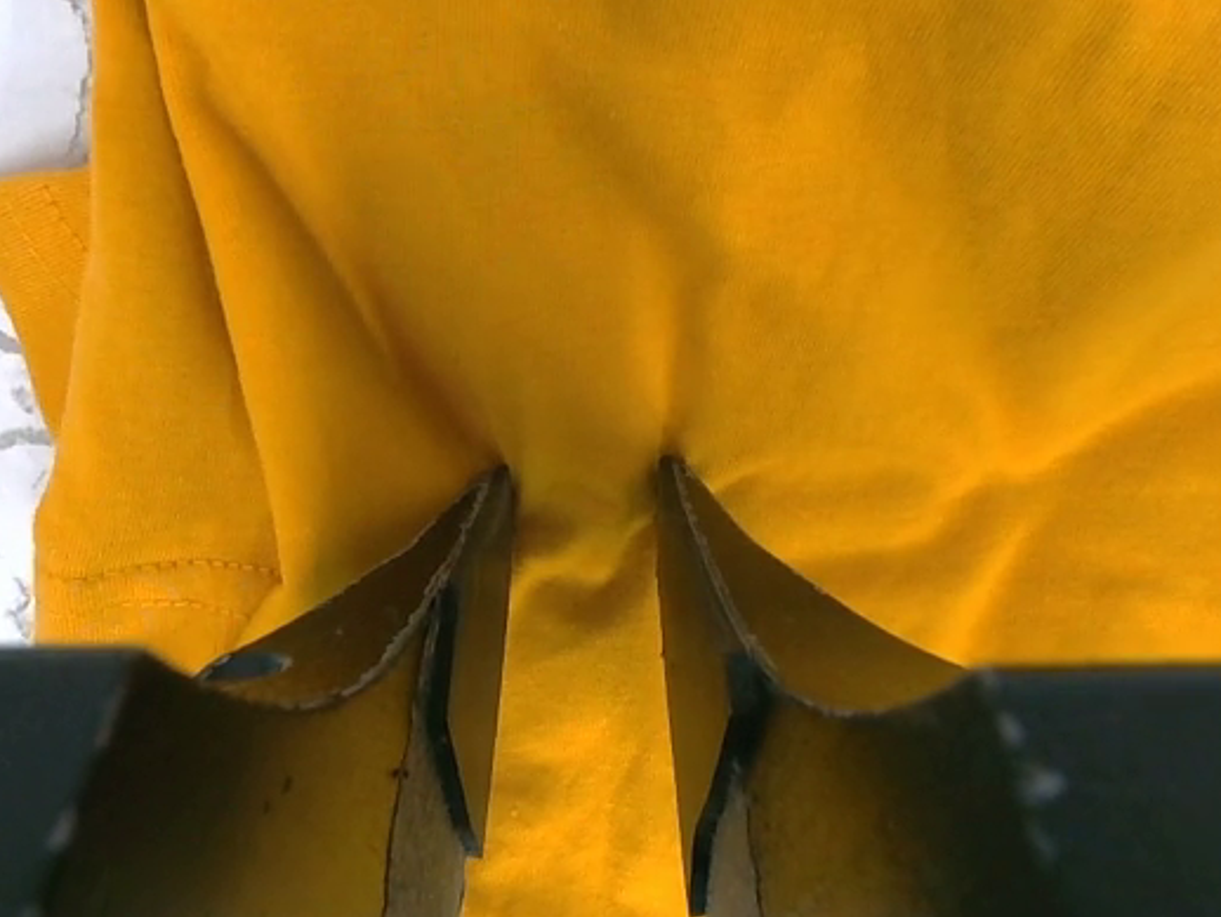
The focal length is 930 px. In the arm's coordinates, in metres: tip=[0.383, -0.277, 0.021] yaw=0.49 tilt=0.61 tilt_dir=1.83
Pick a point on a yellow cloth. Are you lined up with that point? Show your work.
Yellow cloth: pixel (767, 159)
Going straight down, the gripper lands at: (580, 489)
Offset right in the picture: about 0.025 m
Offset up in the picture: about 0.053 m
Picture right, in the arm's axes = (cos(yaw), sin(yaw)) = (cos(0.49), sin(0.49)) = (0.882, 0.471)
Picture up, in the arm's axes = (-sin(yaw), cos(yaw)) = (-0.471, 0.882)
Move = offset right * picture right + offset up * picture up = 0.025 * (0.882, 0.471) + 0.053 * (-0.471, 0.882) = (-0.003, 0.059) m
New position = tip + move = (0.383, -0.277) + (-0.003, 0.059) = (0.380, -0.218) m
Distance to move = sqrt((-0.003)^2 + 0.059^2) = 0.059 m
Lined up (within 0.02 m)? 0.059 >= 0.02, so no
